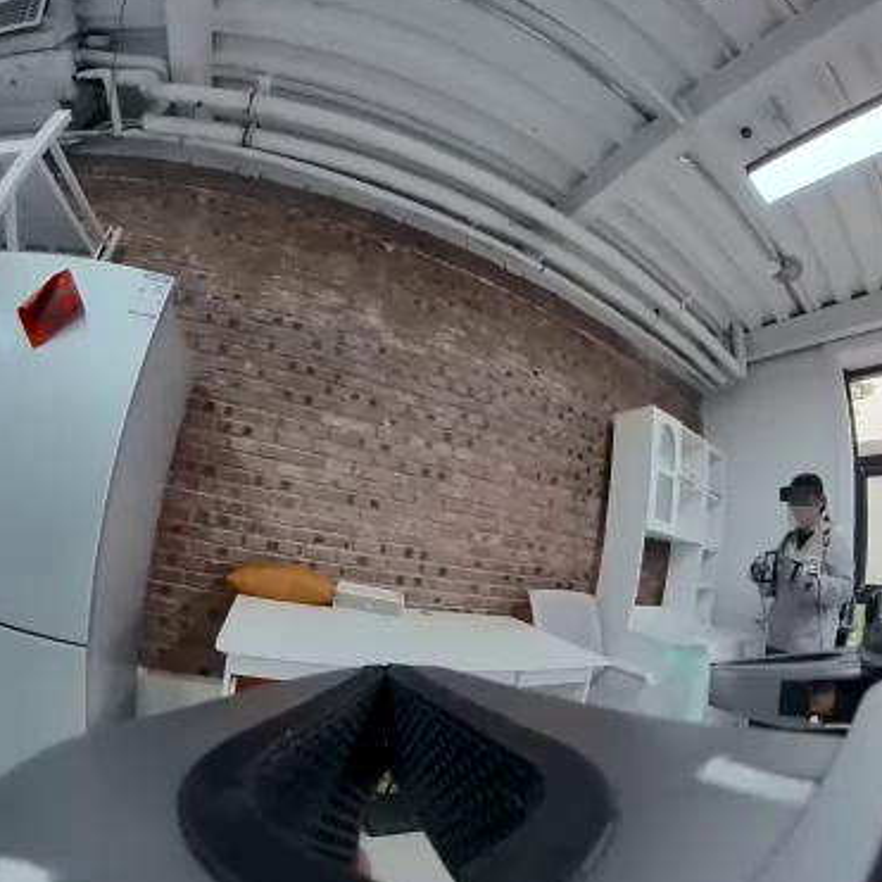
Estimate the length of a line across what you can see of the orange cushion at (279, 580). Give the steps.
True size ≈ 34.6 cm
Opposite edges: (232, 574), (333, 588)
Apparent size = √((333 − 232)² + (588 − 574)²) = 102 px
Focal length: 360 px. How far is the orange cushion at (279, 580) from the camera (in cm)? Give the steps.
Depth = focal length × true size / apparent size = 360 × 34.6 / 102 = 122.1 cm
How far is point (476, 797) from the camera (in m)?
0.068
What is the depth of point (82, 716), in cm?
59.4
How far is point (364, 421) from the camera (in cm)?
147.8
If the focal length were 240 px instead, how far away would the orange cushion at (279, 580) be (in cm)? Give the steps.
Depth = focal length × true size / apparent size = 240 × 34.6 / 102 = 81.4 cm
